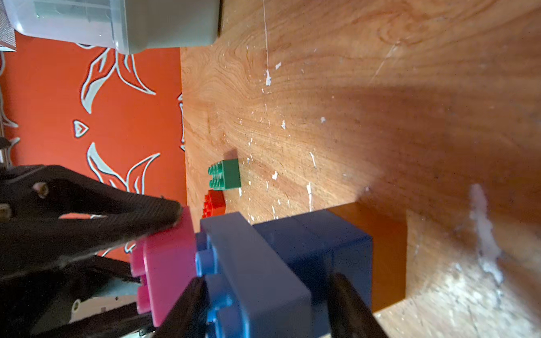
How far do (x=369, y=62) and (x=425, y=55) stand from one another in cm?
2.8

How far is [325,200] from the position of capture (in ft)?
0.552

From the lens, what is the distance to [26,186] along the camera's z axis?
5.03 inches

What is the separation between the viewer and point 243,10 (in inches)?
10.25

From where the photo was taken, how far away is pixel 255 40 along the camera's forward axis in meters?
0.239

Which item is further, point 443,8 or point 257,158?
point 257,158

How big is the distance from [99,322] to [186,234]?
6.4cm

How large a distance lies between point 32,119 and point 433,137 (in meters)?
0.818

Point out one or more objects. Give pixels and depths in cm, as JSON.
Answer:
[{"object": "darker blue brick", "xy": [316, 256], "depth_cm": 10.0}, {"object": "light blue brick", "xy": [258, 288], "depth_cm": 8.0}, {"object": "brown brick", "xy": [384, 256], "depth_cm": 11.5}]

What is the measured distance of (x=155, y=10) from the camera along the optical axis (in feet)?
0.922

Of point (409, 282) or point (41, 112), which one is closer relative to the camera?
point (409, 282)

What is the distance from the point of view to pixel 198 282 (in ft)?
0.306

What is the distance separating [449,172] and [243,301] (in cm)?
8.0

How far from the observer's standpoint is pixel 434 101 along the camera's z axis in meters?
0.098

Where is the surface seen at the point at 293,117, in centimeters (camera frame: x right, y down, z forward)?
(1.6, -3.6, 19.3)

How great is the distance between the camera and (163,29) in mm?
297

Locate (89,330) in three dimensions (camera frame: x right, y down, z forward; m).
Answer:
(-0.084, 0.069, 0.135)
